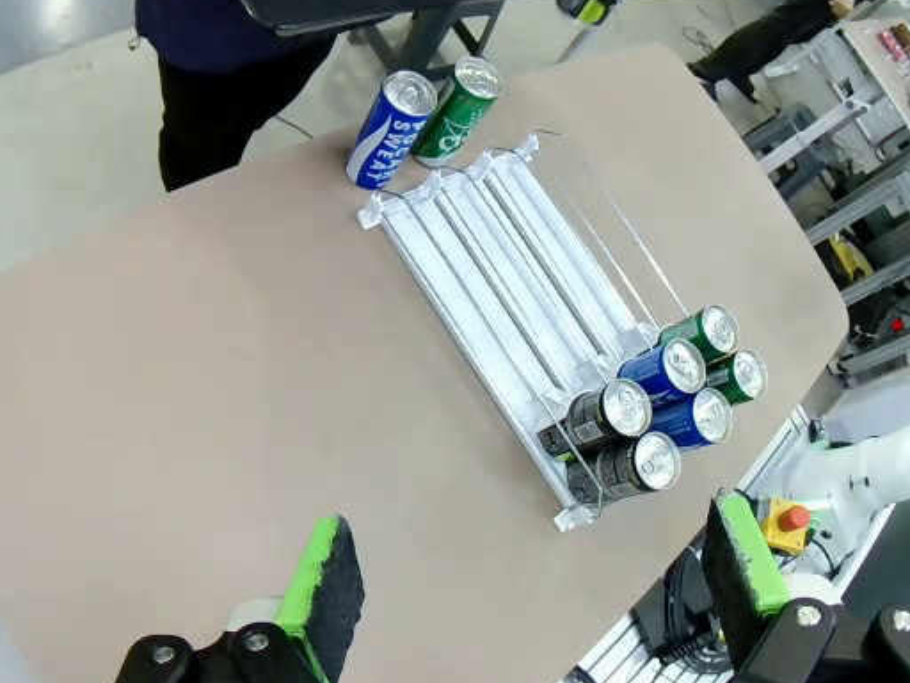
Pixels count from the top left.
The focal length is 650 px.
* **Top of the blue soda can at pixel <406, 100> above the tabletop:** 12.8 cm.
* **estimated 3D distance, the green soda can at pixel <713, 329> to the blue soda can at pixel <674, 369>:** 7.3 cm.
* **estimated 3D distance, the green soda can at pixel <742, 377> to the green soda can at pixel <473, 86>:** 38.4 cm.
